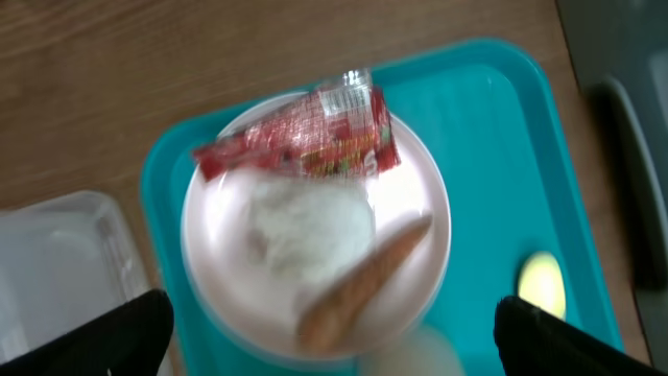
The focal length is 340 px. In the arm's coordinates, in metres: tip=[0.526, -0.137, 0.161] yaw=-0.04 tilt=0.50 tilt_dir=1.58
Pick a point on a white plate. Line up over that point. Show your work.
White plate: pixel (210, 273)
Where the gripper would land: (339, 246)
Gap right in the image ≈ -0.094 m
Gap up in the image ≈ -0.022 m
Image right, in the arm's axes = (cos(yaw), sin(yaw)) = (cos(-0.04), sin(-0.04)) = (0.999, -0.040)
Image up, in the arm's axes = (-sin(yaw), cos(yaw)) = (0.040, 0.999)
Move = gap right * image right + gap up * image up = -0.094 * (0.999, -0.040) + (-0.022) * (0.040, 0.999) = (-0.095, -0.018) m
Target = tip + move = (0.526, -0.137) + (-0.095, -0.018) = (0.431, -0.155) m
Distance to move = sqrt((-0.095)^2 + (-0.018)^2) = 0.097 m
Lined up before the move (within 0.02 m)? 0.097 >= 0.02, so no
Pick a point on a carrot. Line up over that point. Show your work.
Carrot: pixel (360, 282)
Where the gripper would land: (339, 246)
Gap right in the image ≈ 0.015 m
Gap up in the image ≈ -0.024 m
Image right, in the arm's axes = (cos(yaw), sin(yaw)) = (cos(-0.04), sin(-0.04)) = (0.999, -0.040)
Image up, in the arm's axes = (-sin(yaw), cos(yaw)) = (0.040, 0.999)
Move = gap right * image right + gap up * image up = 0.015 * (0.999, -0.040) + (-0.024) * (0.040, 0.999) = (0.014, -0.025) m
Target = tip + move = (0.526, -0.137) + (0.014, -0.025) = (0.540, -0.162) m
Distance to move = sqrt(0.014^2 + (-0.025)^2) = 0.029 m
Lined up before the move (within 0.02 m)? 0.029 >= 0.02, so no
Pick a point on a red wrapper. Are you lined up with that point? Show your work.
Red wrapper: pixel (308, 138)
Where the gripper would land: (339, 246)
Gap right in the image ≈ -0.021 m
Gap up in the image ≈ 0.071 m
Image right, in the arm's axes = (cos(yaw), sin(yaw)) = (cos(-0.04), sin(-0.04)) = (0.999, -0.040)
Image up, in the arm's axes = (-sin(yaw), cos(yaw)) = (0.040, 0.999)
Move = gap right * image right + gap up * image up = -0.021 * (0.999, -0.040) + 0.071 * (0.040, 0.999) = (-0.018, 0.072) m
Target = tip + move = (0.526, -0.137) + (-0.018, 0.072) = (0.508, -0.065) m
Distance to move = sqrt((-0.018)^2 + 0.072^2) = 0.074 m
Lined up (within 0.02 m)? 0.074 >= 0.02, so no
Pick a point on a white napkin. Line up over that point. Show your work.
White napkin: pixel (308, 224)
Where the gripper would land: (339, 246)
Gap right in the image ≈ -0.022 m
Gap up in the image ≈ 0.015 m
Image right, in the arm's axes = (cos(yaw), sin(yaw)) = (cos(-0.04), sin(-0.04)) = (0.999, -0.040)
Image up, in the arm's axes = (-sin(yaw), cos(yaw)) = (0.040, 0.999)
Move = gap right * image right + gap up * image up = -0.022 * (0.999, -0.040) + 0.015 * (0.040, 0.999) = (-0.021, 0.016) m
Target = tip + move = (0.526, -0.137) + (-0.021, 0.016) = (0.505, -0.121) m
Distance to move = sqrt((-0.021)^2 + 0.016^2) = 0.026 m
Lined up before the move (within 0.02 m)? 0.026 >= 0.02, so no
